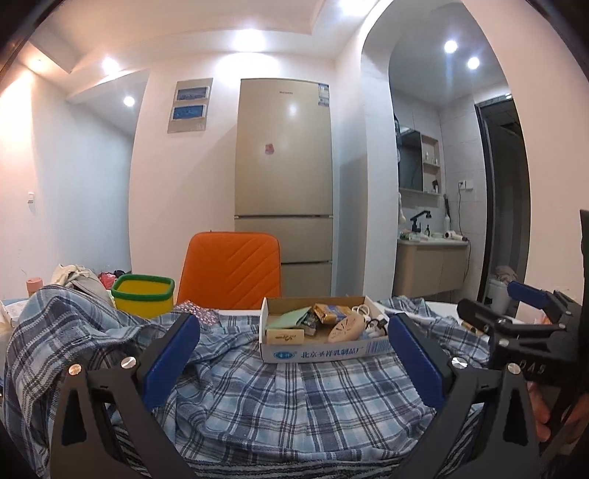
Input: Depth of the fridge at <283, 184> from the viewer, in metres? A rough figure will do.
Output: 1.14
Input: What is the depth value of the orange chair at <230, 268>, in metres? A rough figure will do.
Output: 0.73
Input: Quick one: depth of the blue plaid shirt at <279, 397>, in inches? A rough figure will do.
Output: 10
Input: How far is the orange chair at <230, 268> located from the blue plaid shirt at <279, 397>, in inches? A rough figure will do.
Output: 21
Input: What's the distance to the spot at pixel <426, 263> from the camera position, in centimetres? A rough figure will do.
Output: 145
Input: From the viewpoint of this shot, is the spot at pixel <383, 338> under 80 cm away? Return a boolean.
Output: true
